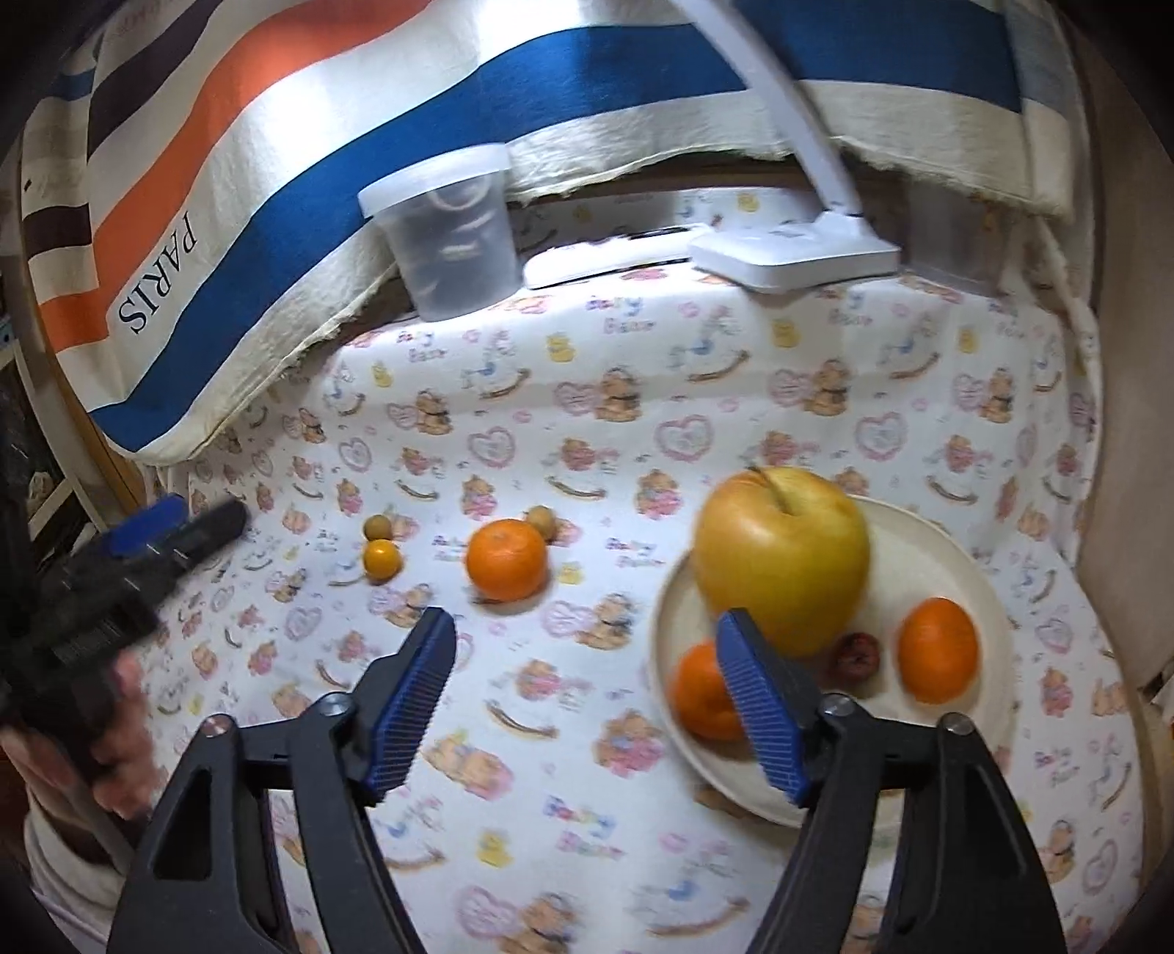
**Question:** which one closer to camera, the small orange fruit at (507, 551) or the big yellow apple? Answer in a sentence.
**Answer:** Comparing the small orange fruit at (507, 551) and the big yellow apple, the smaller distance from the camera belongs to the big yellow apple.

**Question:** Is the small orange fruit at (507, 551)'s width under 2.1 cm? Return a boolean.
**Answer:** False

**Question:** Which is nearer to us in this shot, the big mandarin at (698, 693) or the cream plate? Answer in a sentence.
**Answer:** Of the big mandarin at (698, 693) and the cream plate, the one in front from the camera's view is the big mandarin.

